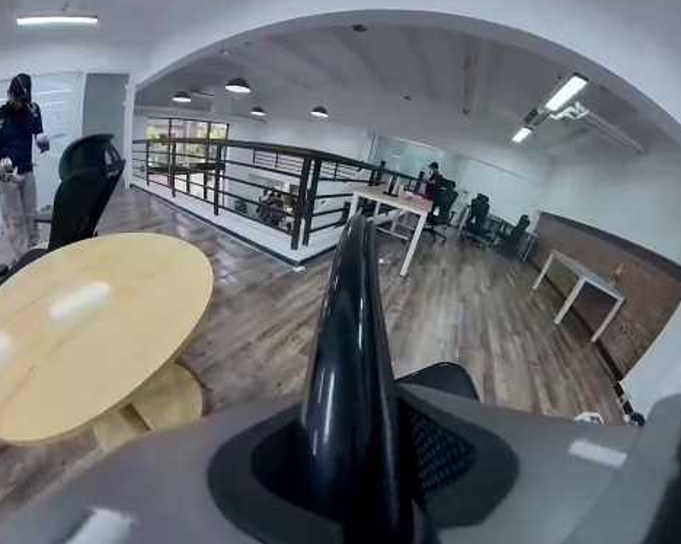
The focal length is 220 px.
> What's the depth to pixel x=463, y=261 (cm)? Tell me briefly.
The camera is 328 centimeters from pixel x=463, y=261.
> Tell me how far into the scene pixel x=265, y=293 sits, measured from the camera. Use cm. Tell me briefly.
Roughly 157 centimeters from the viewpoint.
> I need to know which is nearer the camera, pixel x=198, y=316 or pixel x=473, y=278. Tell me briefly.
Should be pixel x=198, y=316.
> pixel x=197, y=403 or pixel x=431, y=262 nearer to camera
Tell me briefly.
pixel x=197, y=403
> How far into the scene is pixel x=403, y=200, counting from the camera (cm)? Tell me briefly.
I'd say 216 centimeters.
